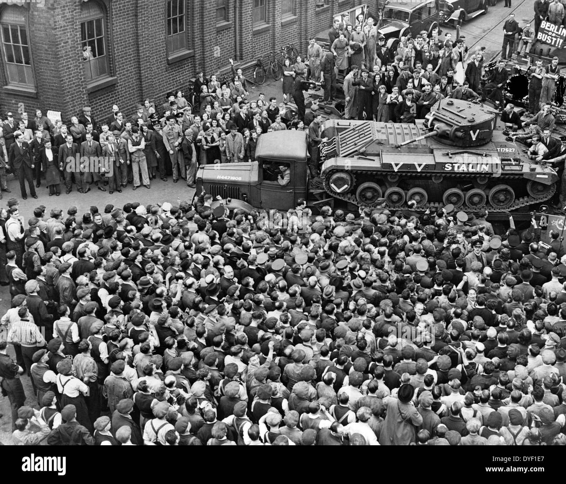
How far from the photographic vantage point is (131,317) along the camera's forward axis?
11.5 meters

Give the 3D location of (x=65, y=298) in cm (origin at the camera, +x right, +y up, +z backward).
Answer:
(-381, -100, -1304)

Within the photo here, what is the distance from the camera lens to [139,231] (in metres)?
15.1

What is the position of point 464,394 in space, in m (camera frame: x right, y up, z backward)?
(2.47, -2.08, -10.12)

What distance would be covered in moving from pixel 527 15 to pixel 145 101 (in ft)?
68.2

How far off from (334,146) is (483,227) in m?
5.17

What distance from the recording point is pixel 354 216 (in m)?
17.0

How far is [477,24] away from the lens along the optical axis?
34281 mm

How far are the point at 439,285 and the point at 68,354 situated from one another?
6294 mm

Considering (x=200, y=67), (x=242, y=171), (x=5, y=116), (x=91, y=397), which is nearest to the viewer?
(x=91, y=397)

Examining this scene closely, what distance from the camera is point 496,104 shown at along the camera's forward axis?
24.1 metres

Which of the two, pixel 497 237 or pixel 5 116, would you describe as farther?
pixel 5 116

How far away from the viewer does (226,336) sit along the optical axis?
1159cm

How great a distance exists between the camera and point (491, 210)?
723 inches

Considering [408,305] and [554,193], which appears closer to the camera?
[408,305]

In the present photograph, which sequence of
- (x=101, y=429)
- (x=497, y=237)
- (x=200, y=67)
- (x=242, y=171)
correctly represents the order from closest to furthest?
1. (x=101, y=429)
2. (x=497, y=237)
3. (x=242, y=171)
4. (x=200, y=67)

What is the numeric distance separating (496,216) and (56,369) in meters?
11.7

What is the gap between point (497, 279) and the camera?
13.5 meters

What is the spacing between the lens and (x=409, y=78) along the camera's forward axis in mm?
23953

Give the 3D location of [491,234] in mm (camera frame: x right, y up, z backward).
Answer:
(4480, 154, -15930)

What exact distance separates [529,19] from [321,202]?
21020 millimetres

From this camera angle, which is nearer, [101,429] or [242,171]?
[101,429]

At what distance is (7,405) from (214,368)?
415cm
